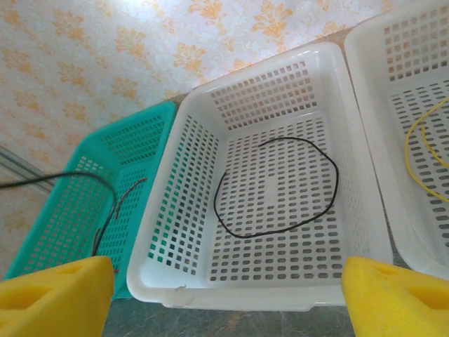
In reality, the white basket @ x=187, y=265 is 26 cm wide.
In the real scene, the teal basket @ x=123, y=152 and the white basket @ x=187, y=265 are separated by 34 cm, point to point.
